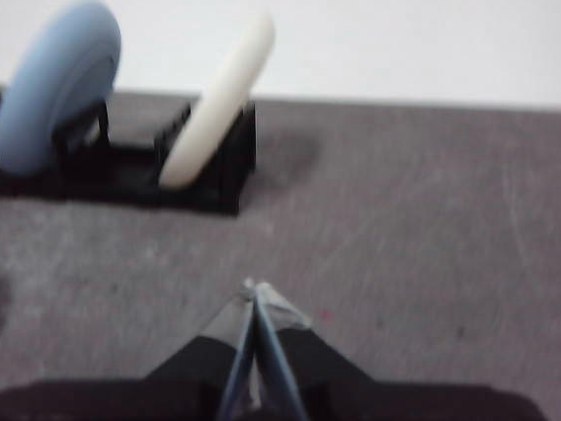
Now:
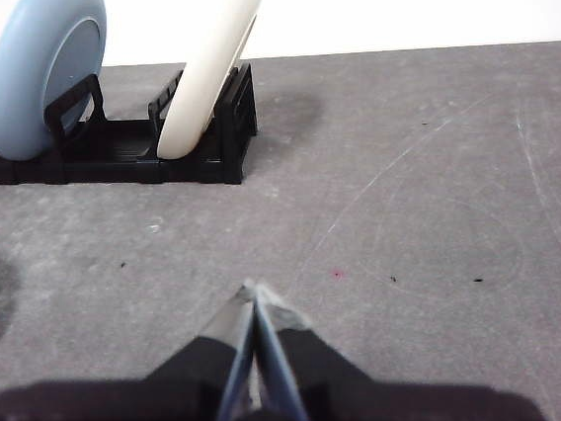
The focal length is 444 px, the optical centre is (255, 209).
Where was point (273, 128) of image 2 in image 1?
[270, 167]
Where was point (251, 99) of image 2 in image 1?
[253, 137]
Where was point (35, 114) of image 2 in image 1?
[43, 134]
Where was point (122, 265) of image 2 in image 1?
[115, 288]
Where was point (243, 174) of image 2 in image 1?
[239, 208]
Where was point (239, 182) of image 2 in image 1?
[235, 215]
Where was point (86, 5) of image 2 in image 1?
[103, 39]
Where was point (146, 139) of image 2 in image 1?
[148, 167]
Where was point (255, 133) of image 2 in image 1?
[253, 170]
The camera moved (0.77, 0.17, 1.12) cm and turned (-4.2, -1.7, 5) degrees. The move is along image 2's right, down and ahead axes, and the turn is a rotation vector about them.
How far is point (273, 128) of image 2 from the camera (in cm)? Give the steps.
Same point in image 1: (270, 167)
Lens distortion: small
Without the rotation = (270, 167) rotated by (4.2, 1.7, -5) degrees = (278, 132)
Shift in x = 278 - 273 = 5 px, too small to triangulate
Estimated depth ≈ 51.8 cm
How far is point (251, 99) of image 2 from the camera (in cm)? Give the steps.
Same point in image 1: (253, 137)
Lens distortion: small
Without the rotation = (253, 137) rotated by (4.2, 1.7, -5) degrees = (258, 103)
Shift in x = 258 - 251 = 7 px, too small to triangulate
Estimated depth ≈ 48.6 cm
